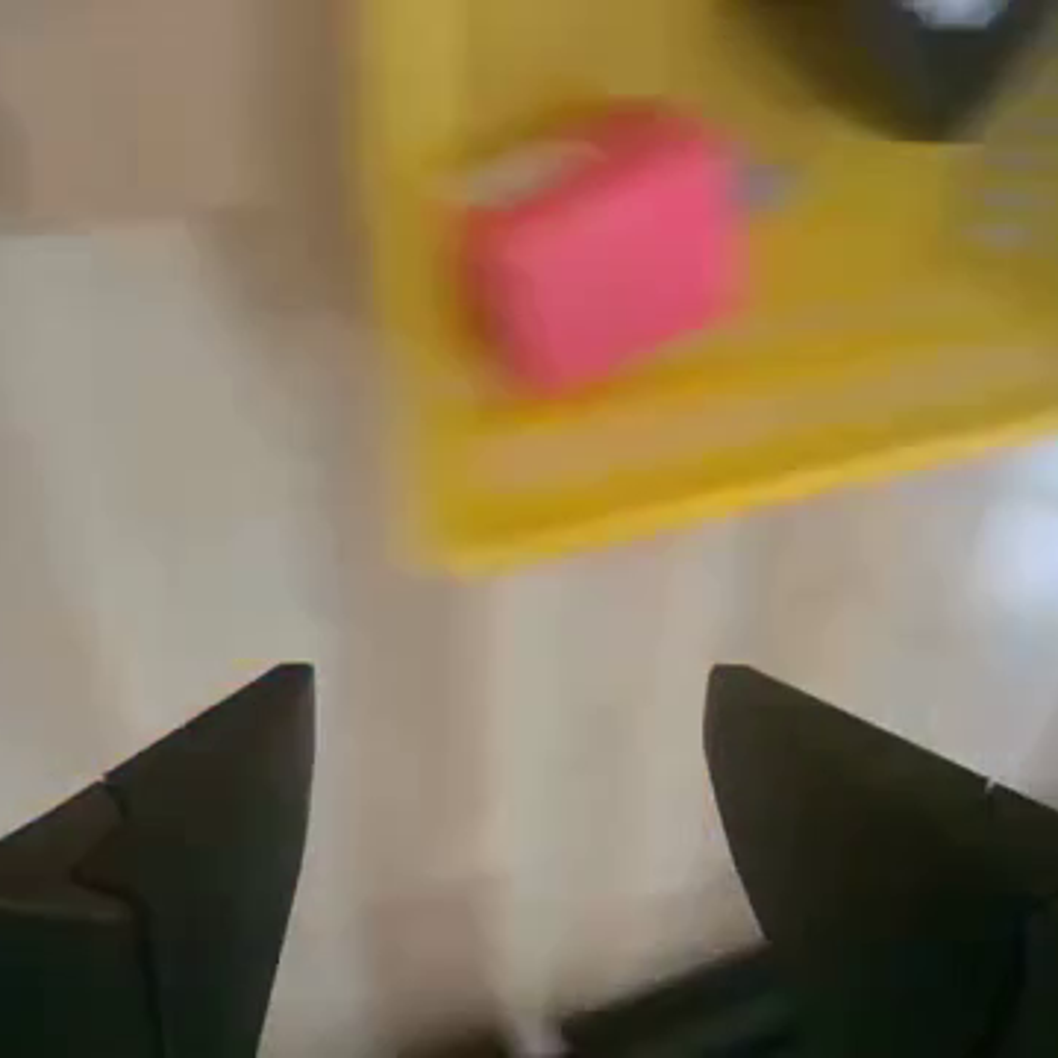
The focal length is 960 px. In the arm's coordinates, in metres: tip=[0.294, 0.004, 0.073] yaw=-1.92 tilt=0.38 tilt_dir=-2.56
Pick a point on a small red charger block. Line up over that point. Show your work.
Small red charger block: pixel (606, 236)
Going straight down, the gripper lands at: (416, 522)
Gap right in the image ≈ 0.035 m
Gap up in the image ≈ 0.034 m
Image right, in the arm's axes = (cos(yaw), sin(yaw)) = (cos(-1.92), sin(-1.92)) = (-0.342, -0.940)
Image up, in the arm's axes = (-sin(yaw), cos(yaw)) = (0.940, -0.342)
Move = gap right · image right + gap up · image up = 0.035 · (-0.342, -0.940) + 0.034 · (0.940, -0.342) = (0.020, -0.045) m
New position = tip + move = (0.294, 0.004) + (0.020, -0.045) = (0.314, -0.041) m
Distance to move = √(0.020² + (-0.045)²) = 0.049 m
Lined up to begin with (within 0.02 m)? 0.049 ≥ 0.02, so no
